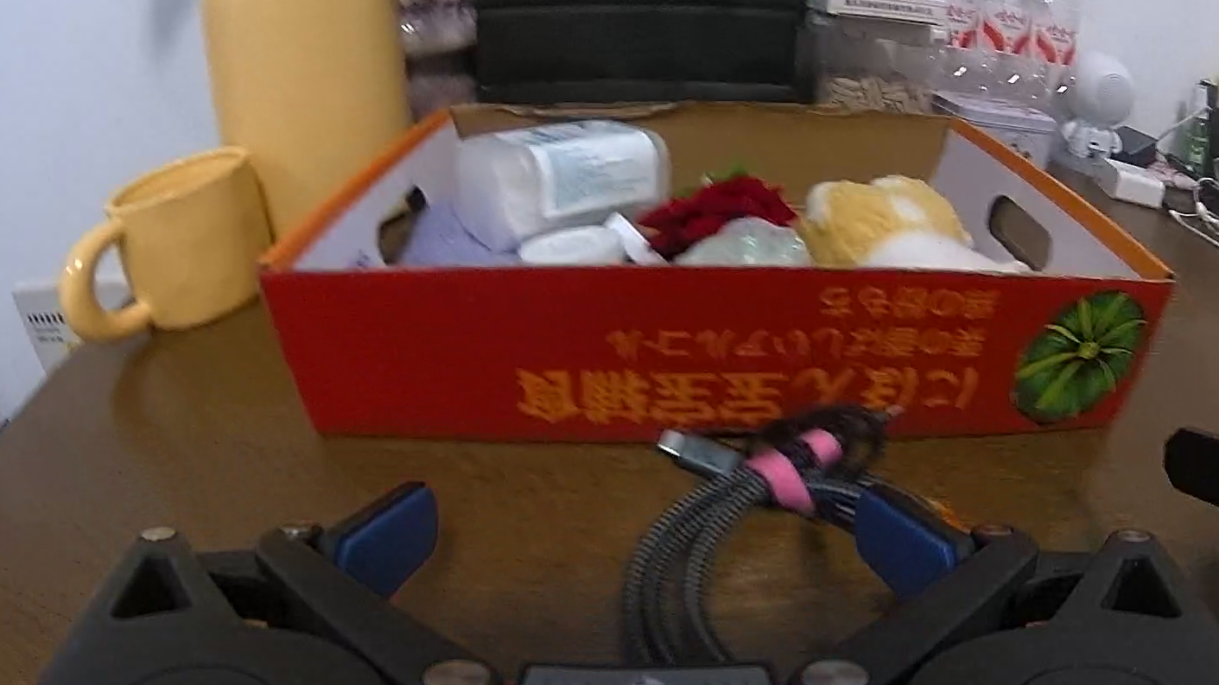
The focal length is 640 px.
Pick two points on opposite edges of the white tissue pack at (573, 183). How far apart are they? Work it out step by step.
True size ~ 9.7 cm
Edges: (456, 200), (669, 170)
Size in the image = sqrt((669 - 456)**2 + (200 - 170)**2) = 215 px
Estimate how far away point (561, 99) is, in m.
0.491
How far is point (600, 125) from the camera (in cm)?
28.9
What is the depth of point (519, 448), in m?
0.217
